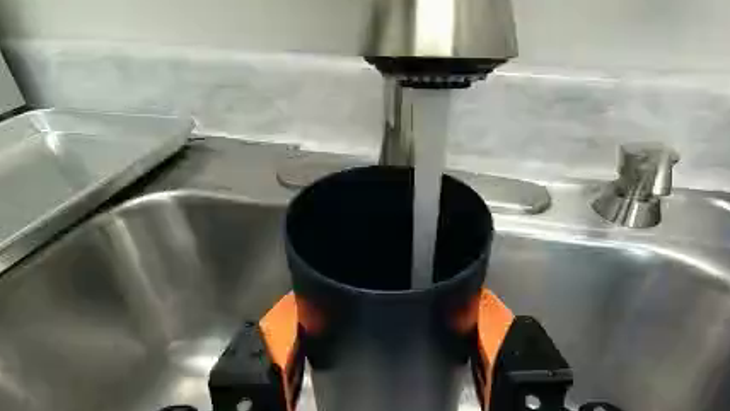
Query: Depth reading at the dark cup? In centimetres, please. If it isn't there, say "skip".
Result: ~13.5 cm
Query: Find the silver tray and give the pixel. If it isn't there, say "skip".
Result: (55, 169)
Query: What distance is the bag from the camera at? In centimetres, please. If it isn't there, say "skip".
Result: skip
